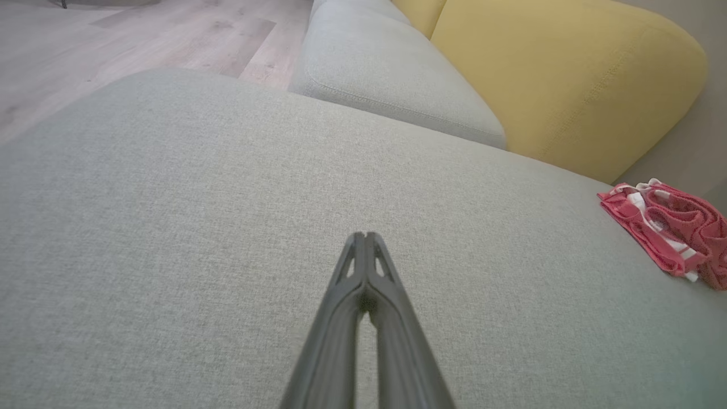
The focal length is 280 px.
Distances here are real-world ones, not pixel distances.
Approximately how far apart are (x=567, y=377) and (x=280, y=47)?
1954 millimetres

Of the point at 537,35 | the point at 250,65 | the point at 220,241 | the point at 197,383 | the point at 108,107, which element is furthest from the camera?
the point at 250,65

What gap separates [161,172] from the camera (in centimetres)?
23.7

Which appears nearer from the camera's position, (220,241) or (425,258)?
(220,241)

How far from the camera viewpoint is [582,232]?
0.359 metres

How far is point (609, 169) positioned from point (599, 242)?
20.40 inches

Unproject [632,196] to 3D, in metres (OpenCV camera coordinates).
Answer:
(0.430, -0.032, 0.426)

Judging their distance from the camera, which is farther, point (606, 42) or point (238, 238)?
point (606, 42)

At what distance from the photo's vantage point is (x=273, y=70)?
1.382 m

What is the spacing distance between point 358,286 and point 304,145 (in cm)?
27.1

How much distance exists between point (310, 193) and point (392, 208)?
0.271 feet

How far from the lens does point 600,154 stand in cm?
67.4

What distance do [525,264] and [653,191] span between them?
0.321 metres

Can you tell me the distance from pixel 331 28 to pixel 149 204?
2.902 feet

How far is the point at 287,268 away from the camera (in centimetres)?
20.8

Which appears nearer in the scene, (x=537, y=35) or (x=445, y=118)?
(x=445, y=118)

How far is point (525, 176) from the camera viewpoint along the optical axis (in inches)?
16.93

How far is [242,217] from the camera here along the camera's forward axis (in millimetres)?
227

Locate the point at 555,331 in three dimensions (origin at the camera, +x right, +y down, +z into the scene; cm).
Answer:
(17.1, 10.3, 24.2)

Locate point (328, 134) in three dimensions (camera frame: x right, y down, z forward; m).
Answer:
(-0.044, -0.104, 0.351)

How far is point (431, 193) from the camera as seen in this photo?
1.046 ft

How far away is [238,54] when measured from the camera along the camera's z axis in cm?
138.9

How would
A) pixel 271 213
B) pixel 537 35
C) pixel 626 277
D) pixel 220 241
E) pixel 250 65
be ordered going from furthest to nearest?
pixel 250 65, pixel 537 35, pixel 626 277, pixel 271 213, pixel 220 241
